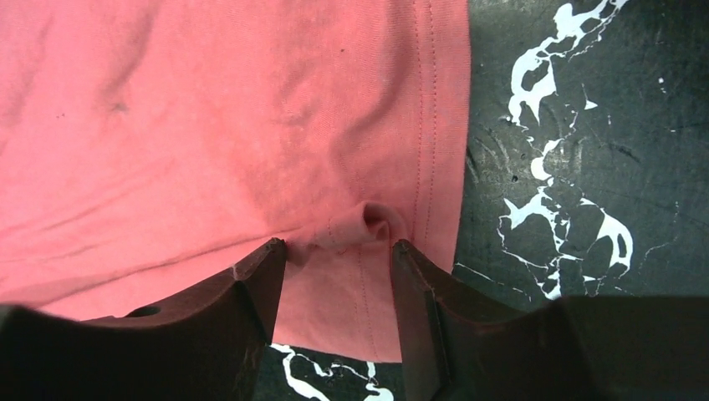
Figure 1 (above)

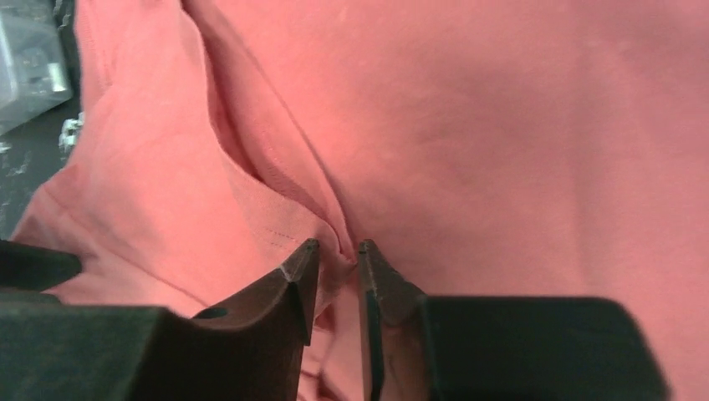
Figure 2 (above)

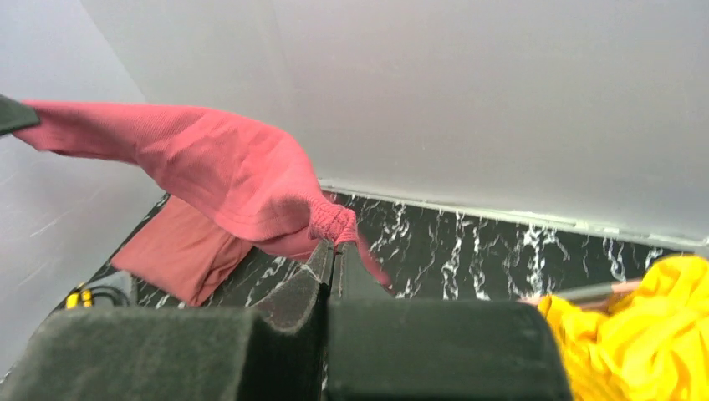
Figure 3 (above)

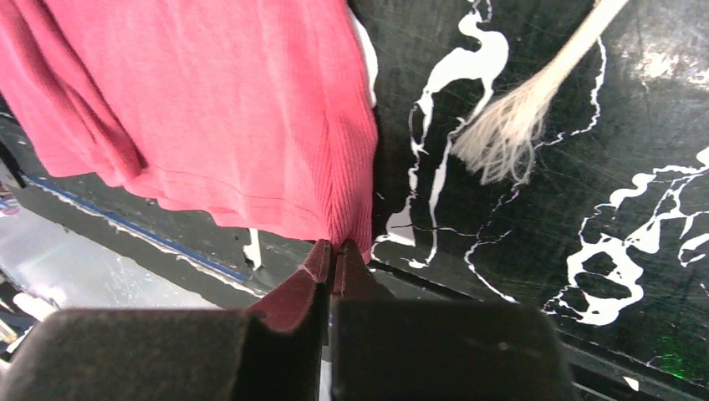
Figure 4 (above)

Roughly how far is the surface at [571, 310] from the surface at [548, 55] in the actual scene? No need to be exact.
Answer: 10cm
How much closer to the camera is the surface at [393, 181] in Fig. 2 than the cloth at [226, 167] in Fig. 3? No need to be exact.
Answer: 12cm
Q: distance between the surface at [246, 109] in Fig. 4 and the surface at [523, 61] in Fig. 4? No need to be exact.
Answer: 11cm
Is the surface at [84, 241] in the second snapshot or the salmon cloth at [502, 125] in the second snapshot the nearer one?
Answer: the salmon cloth at [502, 125] in the second snapshot
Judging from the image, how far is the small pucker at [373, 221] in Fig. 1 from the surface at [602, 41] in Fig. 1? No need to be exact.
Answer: 11cm
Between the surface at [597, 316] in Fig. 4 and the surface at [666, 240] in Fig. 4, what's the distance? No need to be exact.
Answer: 4cm
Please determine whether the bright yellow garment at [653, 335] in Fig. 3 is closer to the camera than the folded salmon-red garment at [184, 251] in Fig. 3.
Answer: yes
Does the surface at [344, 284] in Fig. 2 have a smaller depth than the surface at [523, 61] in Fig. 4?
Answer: no
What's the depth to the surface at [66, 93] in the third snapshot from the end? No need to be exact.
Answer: 24cm
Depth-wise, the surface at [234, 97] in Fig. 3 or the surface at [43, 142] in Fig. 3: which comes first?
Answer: the surface at [43, 142] in Fig. 3
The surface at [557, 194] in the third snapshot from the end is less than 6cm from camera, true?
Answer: no
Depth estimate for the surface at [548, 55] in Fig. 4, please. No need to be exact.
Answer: 10cm
